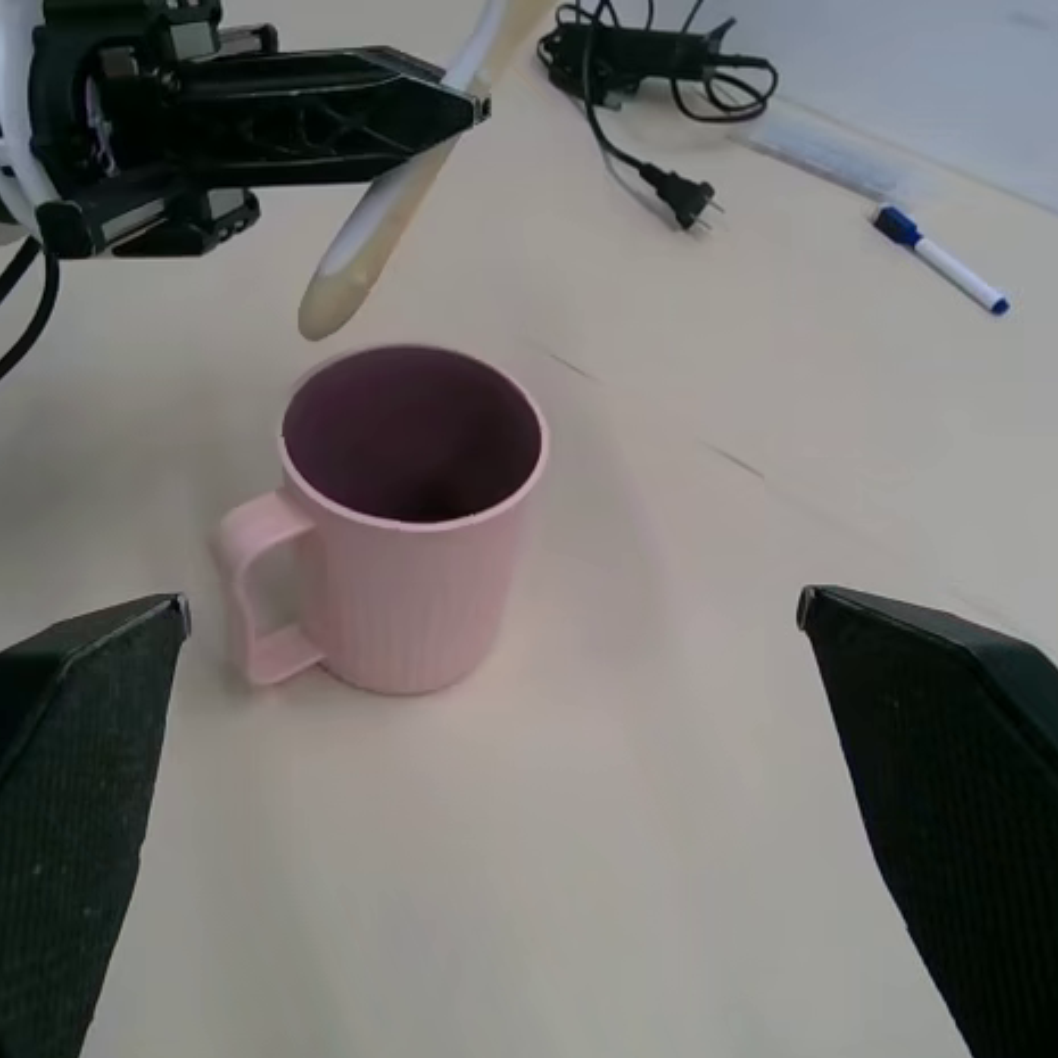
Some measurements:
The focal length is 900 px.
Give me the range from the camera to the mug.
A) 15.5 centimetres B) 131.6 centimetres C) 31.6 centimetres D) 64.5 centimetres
C
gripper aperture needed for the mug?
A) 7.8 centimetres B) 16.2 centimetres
A
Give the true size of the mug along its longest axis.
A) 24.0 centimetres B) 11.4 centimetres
B
